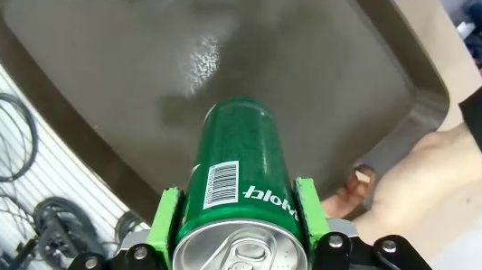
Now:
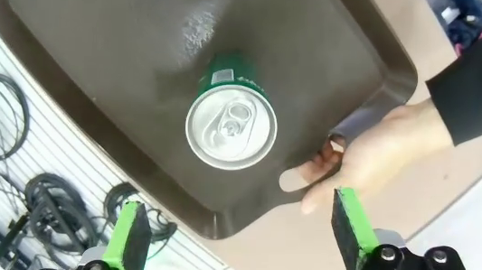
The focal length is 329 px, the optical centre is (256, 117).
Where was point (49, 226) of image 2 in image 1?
[58, 250]
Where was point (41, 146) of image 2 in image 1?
[49, 169]
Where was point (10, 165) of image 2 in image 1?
[18, 187]
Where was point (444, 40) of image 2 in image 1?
[467, 57]
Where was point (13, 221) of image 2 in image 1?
[21, 244]
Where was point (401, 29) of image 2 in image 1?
[426, 48]
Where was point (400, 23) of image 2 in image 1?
[424, 41]
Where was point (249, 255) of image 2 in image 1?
out of view
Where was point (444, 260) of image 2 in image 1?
on the gripper
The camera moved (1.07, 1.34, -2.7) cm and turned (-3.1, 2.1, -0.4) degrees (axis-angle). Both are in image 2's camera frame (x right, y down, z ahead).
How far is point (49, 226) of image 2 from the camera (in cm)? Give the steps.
Same point in image 1: (58, 250)
Lens distortion: too large to triangulate
Estimated depth ≈ 69.9 cm
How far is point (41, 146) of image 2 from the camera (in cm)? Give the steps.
Same point in image 1: (49, 169)
Lens distortion: too large to triangulate
Estimated depth ≈ 66.7 cm
